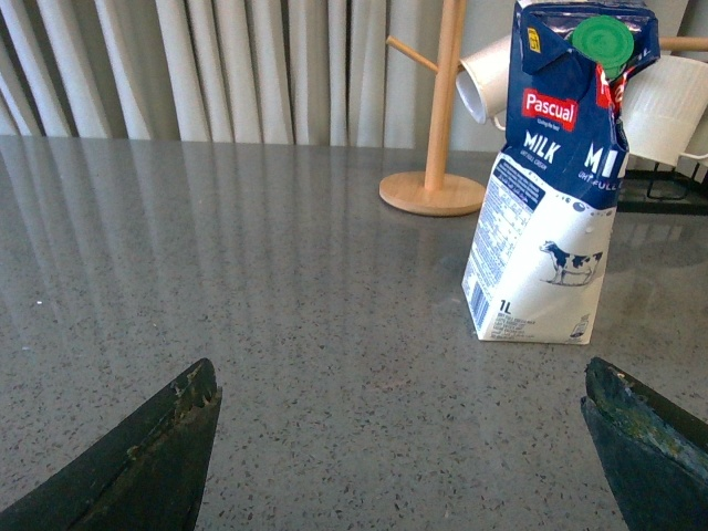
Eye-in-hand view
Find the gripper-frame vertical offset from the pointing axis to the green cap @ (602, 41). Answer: 0.060 metres up.
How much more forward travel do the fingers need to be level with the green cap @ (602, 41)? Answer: About 0.164 metres.
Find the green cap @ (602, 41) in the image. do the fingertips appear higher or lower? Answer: Lower.
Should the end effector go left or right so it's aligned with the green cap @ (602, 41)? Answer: Right.
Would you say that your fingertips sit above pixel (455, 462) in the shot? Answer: Yes.
